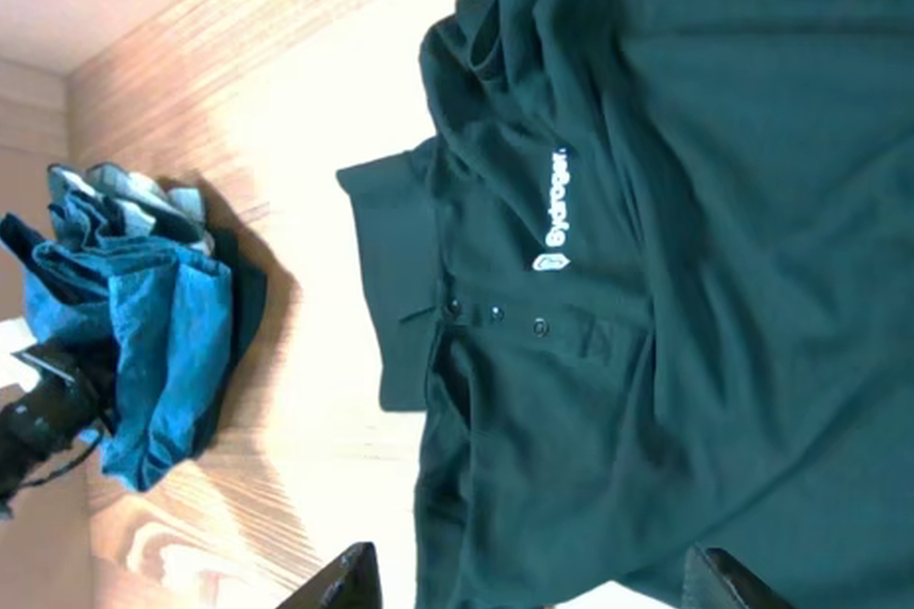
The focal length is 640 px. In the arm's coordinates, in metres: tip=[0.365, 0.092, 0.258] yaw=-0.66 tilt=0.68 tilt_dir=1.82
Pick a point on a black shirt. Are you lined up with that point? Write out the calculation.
Black shirt: at (771, 235)
Where the gripper would land, going straight down: (836, 399)
Offset right in the image ≈ -0.032 m
Offset up in the image ≈ 0.084 m
Image right, in the arm's axes = (cos(yaw), sin(yaw)) = (cos(-0.66), sin(-0.66)) = (0.790, -0.613)
Image up, in the arm's axes = (-sin(yaw), cos(yaw)) = (0.613, 0.790)
Move = offset right × image right + offset up × image up = -0.032 × (0.790, -0.613) + 0.084 × (0.613, 0.790) = (0.026, 0.086) m
Goal = tip + move = (0.365, 0.092) + (0.026, 0.086) = (0.391, 0.178) m
Distance to move = √(0.026² + 0.086²) = 0.090 m
Lined up (within 0.02 m)? 0.090 ≥ 0.02, so no
